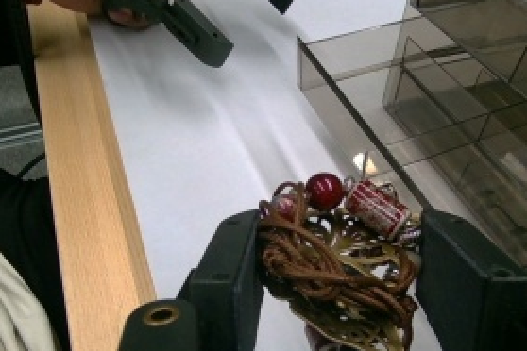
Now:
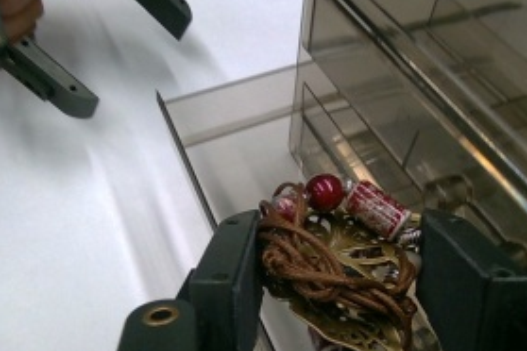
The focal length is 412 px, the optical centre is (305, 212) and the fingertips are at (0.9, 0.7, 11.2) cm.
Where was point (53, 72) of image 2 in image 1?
[201, 21]
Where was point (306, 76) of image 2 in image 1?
[412, 31]
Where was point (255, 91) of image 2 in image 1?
[369, 42]
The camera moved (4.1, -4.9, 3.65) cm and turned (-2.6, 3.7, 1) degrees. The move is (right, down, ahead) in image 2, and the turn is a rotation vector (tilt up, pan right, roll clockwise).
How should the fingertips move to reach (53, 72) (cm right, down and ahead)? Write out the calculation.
In image 1: (201, 21)
Lens distortion: small
Corrected for the turn = (201, 21) rotated by (2.6, -3.7, -1) degrees = (166, -4)
Disparity in x = 166 - 53 = 113 px
Pixels from centre = 166 - 305 = -139 px
Depth = (focal length × move right - pixels from centre × move ahead) / disparity = (412 × 4.1 - (-139) × 3.65) / 113 = (1689.2 - (-507.35)) / 113 = 2196.55 / 113 = 19.4 cm
Right of the camera = (x - centre x) × depth / focal length = (53 - 305) × 19.4 / 412 = -11.9 cm
Down from the camera = (y - centre y) × depth / focal length = (72 - 212) × 19.4 / 412 = -6.6 cm
Offset = (right, down, depth) - fingertips = (-11.9, -6.6, 19.4) - (0.9, 0.7, 11.2) = (-12.8, -7.3, 8.2) cm
Between the fingers? no
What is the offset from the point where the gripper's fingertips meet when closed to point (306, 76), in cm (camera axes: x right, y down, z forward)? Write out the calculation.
In image 1: (412, 31)
Lens distortion: small
Corrected for the turn = (412, 31) rotated by (2.6, -3.7, -1) degrees = (383, 9)
Disparity in x = 383 - 306 = 77 px
Pixels from centre = 383 - 305 = 78 px
Depth = (focal length × move right - pixels from centre × move ahead) / disparity = (412 × 4.1 - 78 × 3.65) / 77 = (1689.2 - 284.7) / 77 = 1404.5 / 77 = 18.2 cm
Right of the camera = (x - centre x) × depth / focal length = (306 - 305) × 18.2 / 412 = 0.0 cm
Down from the camera = (y - centre y) × depth / focal length = (76 - 212) × 18.2 / 412 = -6.0 cm
Offset = (right, down, depth) - fingertips = (0.0, -6.0, 18.2) - (0.9, 0.7, 11.2) = (-0.9, -6.7, 7.0) cm
Between the fingers? no
